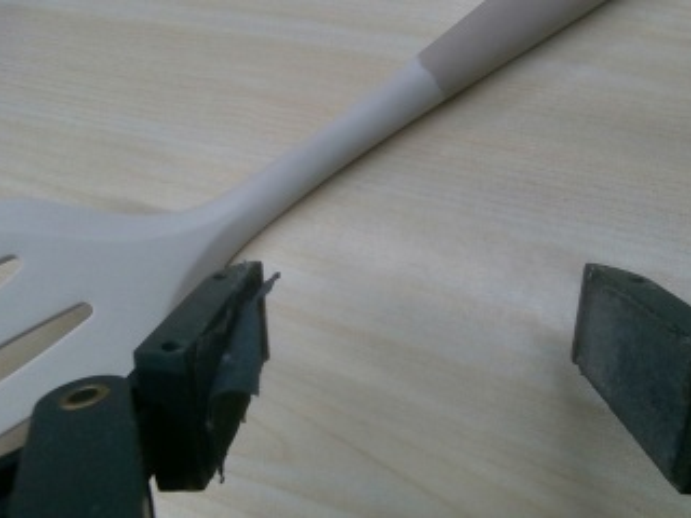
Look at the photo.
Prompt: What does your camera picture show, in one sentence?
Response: It shows an off-white slotted spatula lying on a light wooden surface, with my open black gripper fingers in the foreground.

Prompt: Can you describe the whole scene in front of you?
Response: A pale slotted spatula lies diagonally across a light wood-grain surface, with its slotted head at the left and its slightly darker handle running off the top. My two dark gripper fingers are spread open in the lower part of the view, and the left one has a ragged, torn-looking edge.

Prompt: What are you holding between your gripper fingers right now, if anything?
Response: Nothing; the gripper is open and empty.

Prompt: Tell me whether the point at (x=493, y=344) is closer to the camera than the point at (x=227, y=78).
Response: Yes.

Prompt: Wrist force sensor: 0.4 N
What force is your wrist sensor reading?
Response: 0.4 N

